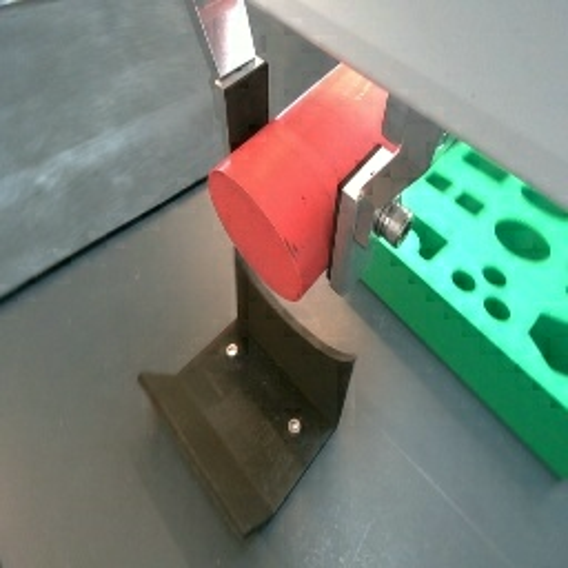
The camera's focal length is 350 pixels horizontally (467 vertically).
Question: Determine whether the spot at pixel [109, 78] is positioned farther from the camera than the spot at pixel [242, 171].
Answer: yes

Question: What's the depth of the spot at pixel [140, 45] in this frame?
Answer: Estimated at 42.8 centimeters.

Question: Is the spot at pixel [506, 440] out past 70 centimeters from the camera?
Answer: no

Question: distance camera the spot at pixel [220, 416]
Answer: It's roughly 27.9 centimeters from the lens.

Question: Check whether the distance from the camera to the spot at pixel [120, 234] is below 94 centimeters.
Answer: yes

